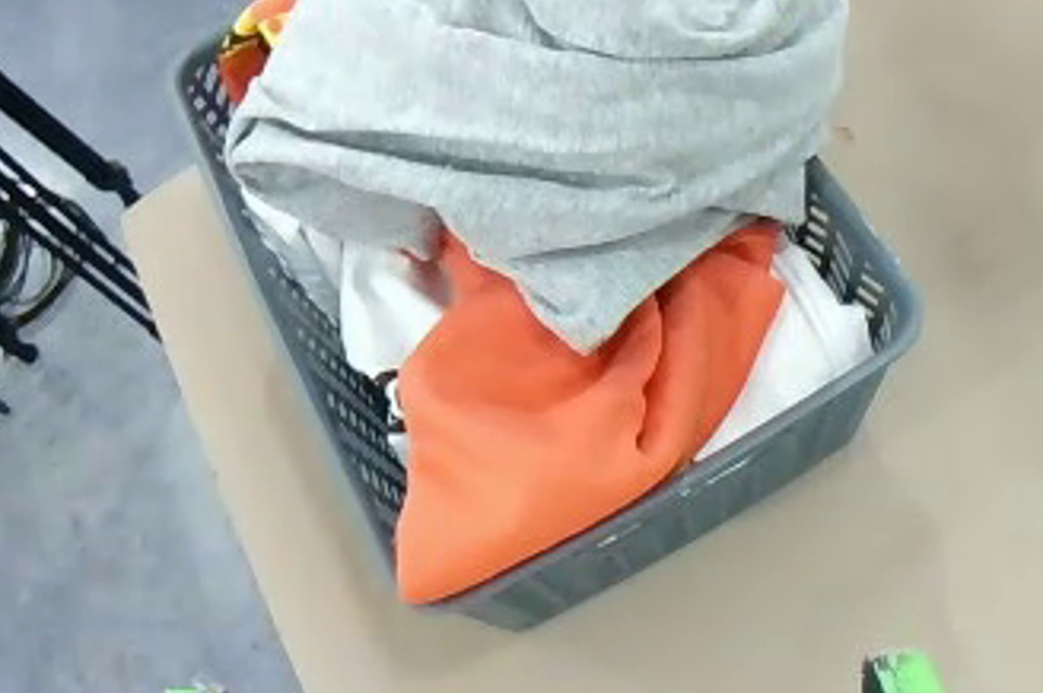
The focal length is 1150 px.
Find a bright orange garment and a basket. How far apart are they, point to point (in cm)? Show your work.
Bright orange garment: pixel (538, 440), depth ≈ 38.7 cm
Basket: pixel (856, 265), depth ≈ 43.5 cm
Offset in the image plane ≈ 13.8 cm
Depth offset = 43.5 - 38.7 = 4.8 cm
Total distance = sqrt(offset in the image plane^2 + depth offset^2) = sqrt(13.8^2 + 4.8^2) = 14.6 cm
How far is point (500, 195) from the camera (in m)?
0.379
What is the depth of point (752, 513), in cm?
51.9
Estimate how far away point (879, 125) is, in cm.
58.4
